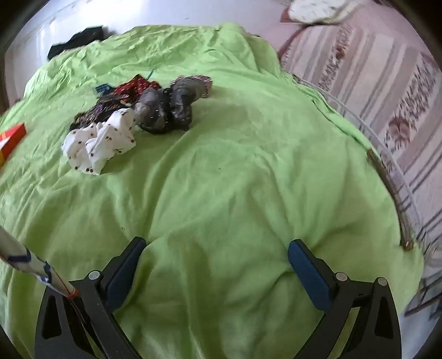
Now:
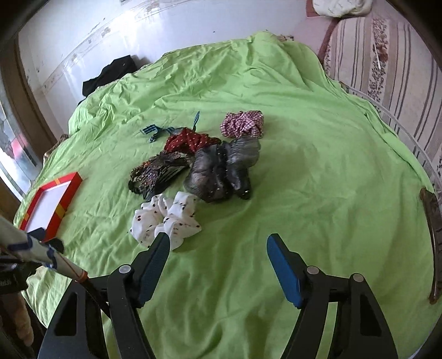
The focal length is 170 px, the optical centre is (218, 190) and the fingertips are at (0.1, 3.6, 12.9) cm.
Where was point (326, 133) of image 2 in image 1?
[271, 102]
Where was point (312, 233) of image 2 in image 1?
[254, 163]
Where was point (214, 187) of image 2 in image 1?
[156, 113]
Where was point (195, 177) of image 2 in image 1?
[138, 105]
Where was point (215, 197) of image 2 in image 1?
[156, 126]
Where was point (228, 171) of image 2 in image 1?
[173, 98]
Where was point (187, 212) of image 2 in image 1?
[124, 122]
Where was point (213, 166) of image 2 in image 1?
[158, 100]
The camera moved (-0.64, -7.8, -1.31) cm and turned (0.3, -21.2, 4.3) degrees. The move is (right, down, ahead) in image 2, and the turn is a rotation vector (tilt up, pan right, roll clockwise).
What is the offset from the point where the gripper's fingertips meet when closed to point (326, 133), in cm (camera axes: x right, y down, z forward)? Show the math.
Same point in image 1: (271, 102)
Lens distortion: too large to triangulate
Depth by eye ≈ 24.8 cm
Right of the camera ≈ 19.6 cm
Down from the camera ≈ -10.3 cm
From the fingertips = (right, down, depth) - fingertips = (19.6, -10.3, 24.8) - (0.1, 3.6, 12.9) = (19.5, -13.9, 11.9) cm
Between the fingers? no
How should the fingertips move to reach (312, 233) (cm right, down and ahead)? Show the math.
Same point in image 1: (254, 163)
Lens distortion: too large to triangulate
Depth by eye ≈ 15.5 cm
Right of the camera ≈ 9.9 cm
Down from the camera ≈ 4.6 cm
From the fingertips = (right, down, depth) - fingertips = (9.9, 4.6, 15.5) - (0.1, 3.6, 12.9) = (9.8, 1.0, 2.6) cm
Between the fingers? no
